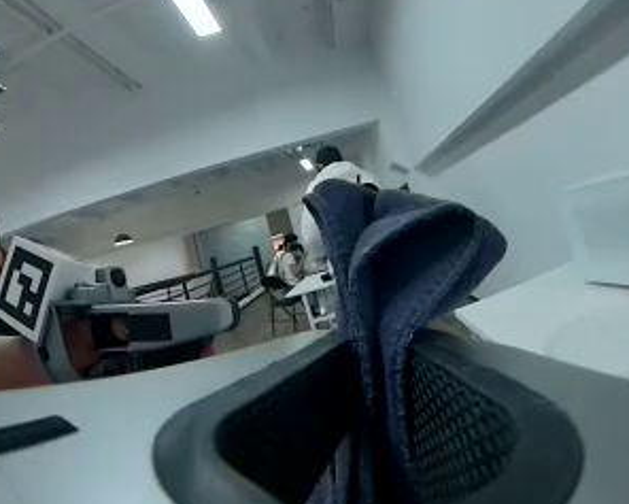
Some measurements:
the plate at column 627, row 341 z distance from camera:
0.394m
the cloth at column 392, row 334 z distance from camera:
0.099m
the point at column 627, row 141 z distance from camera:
0.717m
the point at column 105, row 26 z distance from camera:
2.492m
